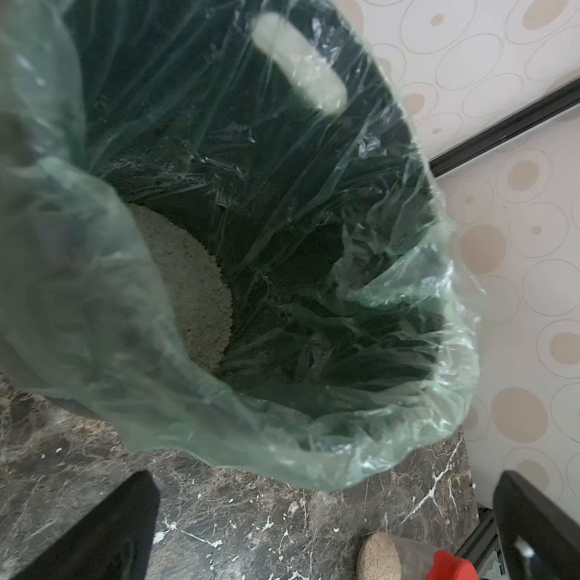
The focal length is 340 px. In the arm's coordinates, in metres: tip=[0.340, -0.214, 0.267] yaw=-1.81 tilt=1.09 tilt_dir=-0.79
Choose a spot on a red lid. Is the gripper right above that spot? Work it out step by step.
Red lid: at (451, 579)
Where the gripper would land: (321, 490)
Error right in the image ≈ 0.318 m
Error up in the image ≈ -0.111 m
Image right, in the arm's axes = (cos(yaw), sin(yaw)) = (cos(-1.81), sin(-1.81)) = (-0.237, -0.972)
Image up, in the arm's axes = (-sin(yaw), cos(yaw)) = (0.972, -0.237)
Move = error right × image right + error up × image up = 0.318 × (-0.237, -0.972) + (-0.111) × (0.972, -0.237) = (-0.183, -0.283) m
New position = tip + move = (0.340, -0.214) + (-0.183, -0.283) = (0.157, -0.497) m
Distance to move = √((-0.183)² + (-0.283)²) = 0.337 m
Lined up (within 0.02 m)? 0.337 ≥ 0.02, so no
